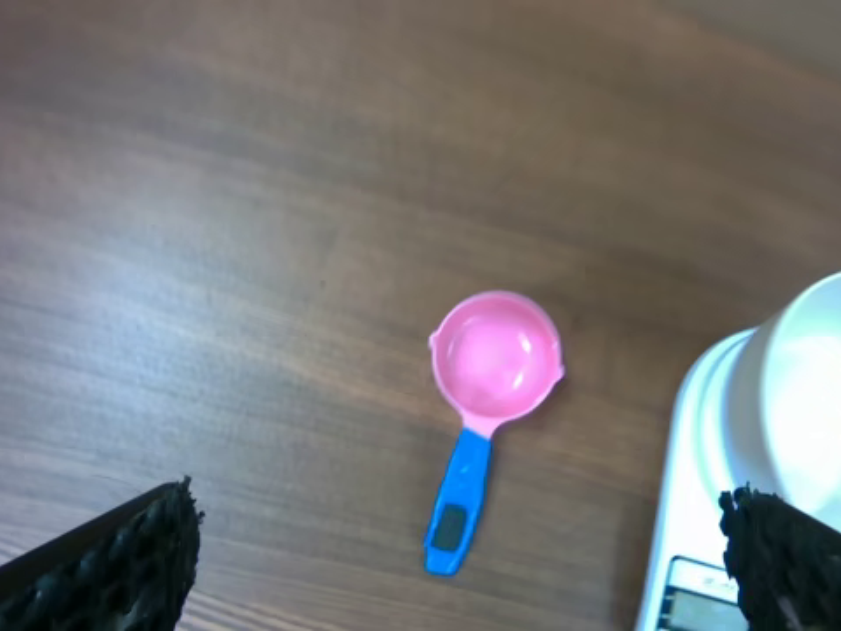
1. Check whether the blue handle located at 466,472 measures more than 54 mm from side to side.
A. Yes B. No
B
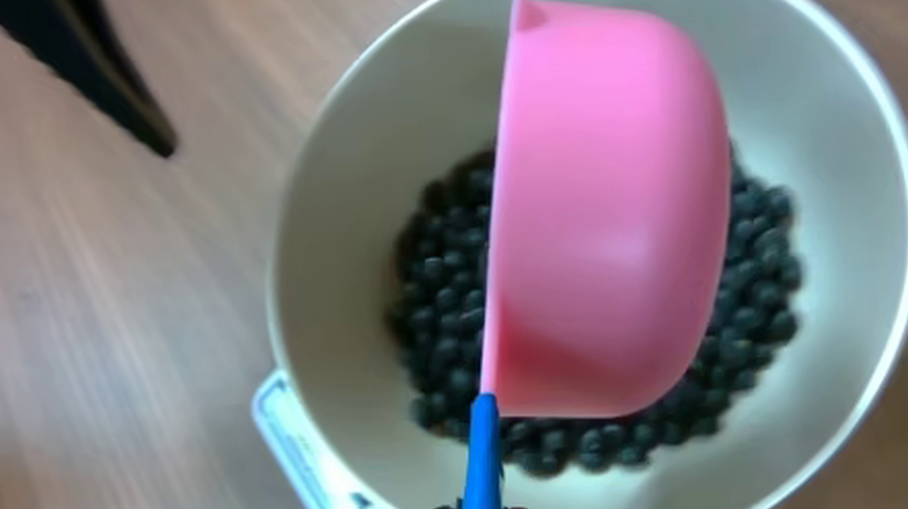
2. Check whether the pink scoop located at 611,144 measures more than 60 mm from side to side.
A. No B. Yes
A
